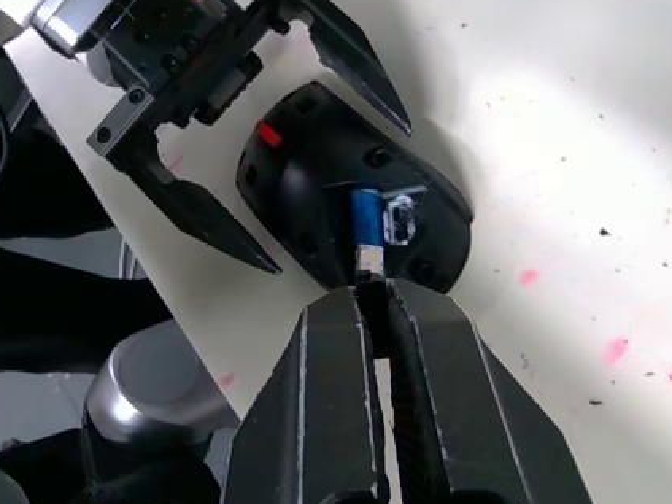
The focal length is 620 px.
farther target (pixel (450, 460), pixel (626, 350)): Pixel (626, 350).
distance from pixel (618, 404) to pixel (626, 350): 0.7 inches.
straight-line distance pixel (450, 460) to pixel (582, 226): 6.3 inches.
pixel (618, 404) vs pixel (334, 396) nearer camera: Pixel (334, 396).
camera range gap pixel (526, 298) over pixel (294, 430): 5.7 inches.
